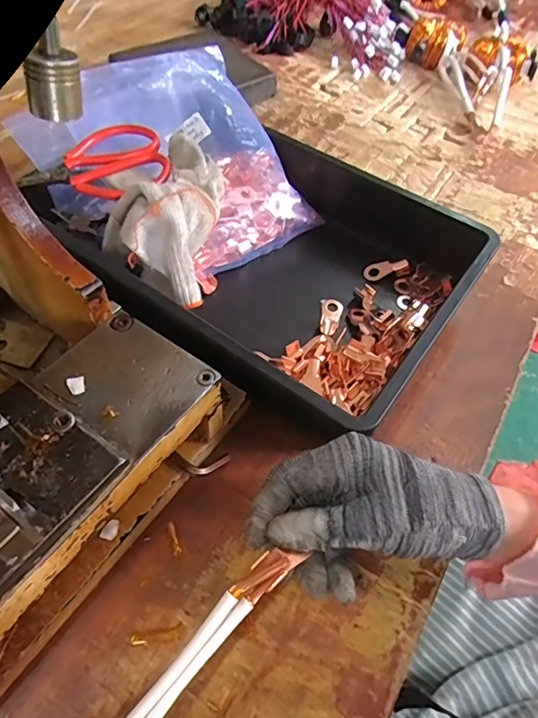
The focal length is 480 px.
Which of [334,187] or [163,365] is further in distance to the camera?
[334,187]

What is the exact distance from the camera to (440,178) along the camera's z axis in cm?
56.8

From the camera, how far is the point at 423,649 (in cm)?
46.0

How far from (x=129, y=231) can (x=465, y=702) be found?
483 mm

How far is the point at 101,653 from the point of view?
28.0 centimetres

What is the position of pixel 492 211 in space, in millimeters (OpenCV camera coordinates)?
(248, -164, 535)

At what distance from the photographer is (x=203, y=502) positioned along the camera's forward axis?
334 millimetres

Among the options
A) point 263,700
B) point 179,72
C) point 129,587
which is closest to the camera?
point 263,700

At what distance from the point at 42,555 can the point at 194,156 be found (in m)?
0.335

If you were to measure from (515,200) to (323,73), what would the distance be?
35.0cm

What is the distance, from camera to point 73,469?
9.59 inches

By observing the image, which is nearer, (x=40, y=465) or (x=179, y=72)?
(x=40, y=465)

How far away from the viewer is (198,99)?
499mm

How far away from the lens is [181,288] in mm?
381

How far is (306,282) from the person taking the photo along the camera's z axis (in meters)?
0.460

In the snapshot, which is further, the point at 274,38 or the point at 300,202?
the point at 274,38

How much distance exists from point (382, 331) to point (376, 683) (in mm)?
256

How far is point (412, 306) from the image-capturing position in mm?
443

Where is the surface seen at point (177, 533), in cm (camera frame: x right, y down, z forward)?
(-6.0, 11.6, 31.9)

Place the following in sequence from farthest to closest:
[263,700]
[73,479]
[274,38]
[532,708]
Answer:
[274,38], [532,708], [263,700], [73,479]

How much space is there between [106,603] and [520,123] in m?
0.724

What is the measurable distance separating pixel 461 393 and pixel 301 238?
218mm

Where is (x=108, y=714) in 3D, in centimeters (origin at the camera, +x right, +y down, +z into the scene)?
(-8.8, 19.4, 26.4)
